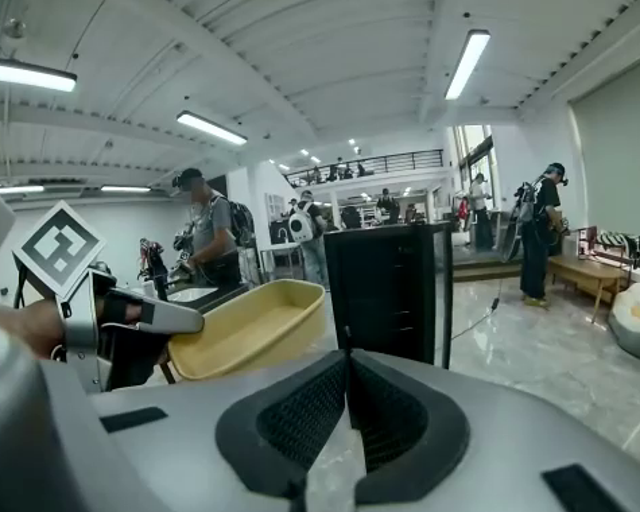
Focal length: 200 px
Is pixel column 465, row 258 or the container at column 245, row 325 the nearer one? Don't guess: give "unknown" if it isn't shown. The container at column 245, row 325
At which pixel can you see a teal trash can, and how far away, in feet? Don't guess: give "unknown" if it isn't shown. unknown
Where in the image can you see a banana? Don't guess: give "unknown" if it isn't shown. unknown
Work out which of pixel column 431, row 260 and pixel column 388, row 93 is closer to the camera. Pixel column 431, row 260
